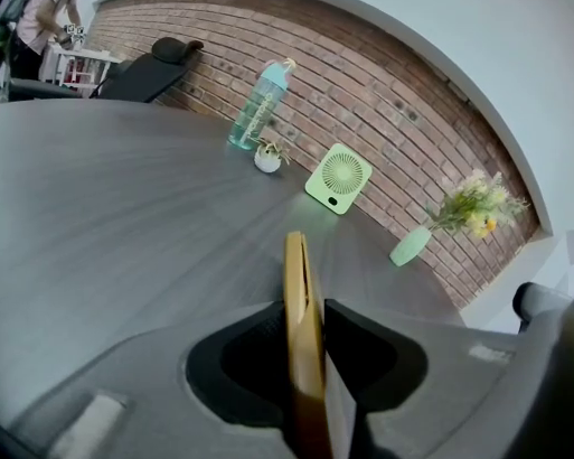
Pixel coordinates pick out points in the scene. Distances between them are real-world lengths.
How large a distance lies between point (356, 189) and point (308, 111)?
0.424m

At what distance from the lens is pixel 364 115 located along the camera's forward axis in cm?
53.5

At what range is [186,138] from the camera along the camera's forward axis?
0.309 metres

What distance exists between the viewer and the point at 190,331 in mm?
104

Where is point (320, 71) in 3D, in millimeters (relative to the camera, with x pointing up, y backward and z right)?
(640, -509, 117)

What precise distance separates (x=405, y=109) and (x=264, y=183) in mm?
640

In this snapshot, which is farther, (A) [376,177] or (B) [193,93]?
(B) [193,93]

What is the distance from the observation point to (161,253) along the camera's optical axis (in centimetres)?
12.7

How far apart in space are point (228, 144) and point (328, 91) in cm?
47.0

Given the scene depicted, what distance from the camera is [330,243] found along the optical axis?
300 millimetres

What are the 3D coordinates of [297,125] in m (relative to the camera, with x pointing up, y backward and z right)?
(0.432, -0.631, 0.033)

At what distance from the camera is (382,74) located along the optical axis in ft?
1.446

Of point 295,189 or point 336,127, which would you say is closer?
point 295,189

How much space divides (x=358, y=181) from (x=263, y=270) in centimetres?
37.5

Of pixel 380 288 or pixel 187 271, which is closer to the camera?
pixel 187 271

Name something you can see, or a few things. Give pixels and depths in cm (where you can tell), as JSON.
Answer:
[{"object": "fan", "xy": [338, 177], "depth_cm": 42.7}, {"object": "calculator", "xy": [295, 270]}]

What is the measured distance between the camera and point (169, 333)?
0.105m

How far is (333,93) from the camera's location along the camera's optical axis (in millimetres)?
534
